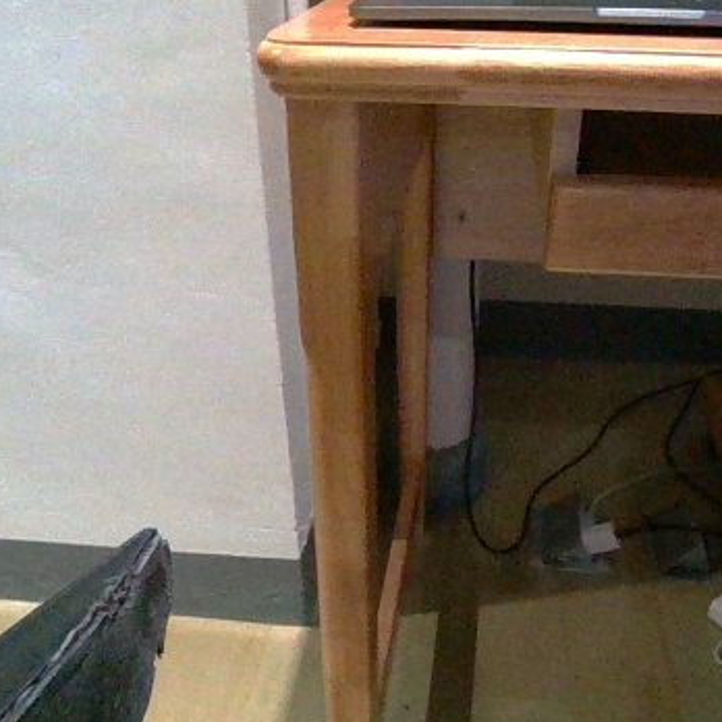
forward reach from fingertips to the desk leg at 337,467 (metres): 0.35
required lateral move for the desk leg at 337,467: left
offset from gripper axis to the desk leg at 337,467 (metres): 0.06 left, 0.23 down
